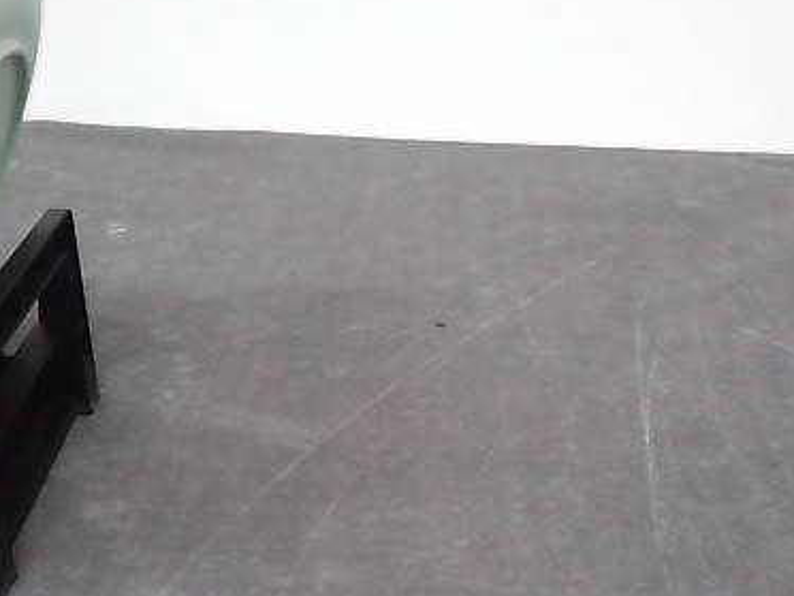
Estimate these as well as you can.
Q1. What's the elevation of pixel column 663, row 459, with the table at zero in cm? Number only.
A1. 0.0

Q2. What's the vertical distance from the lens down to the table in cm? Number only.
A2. 20.3

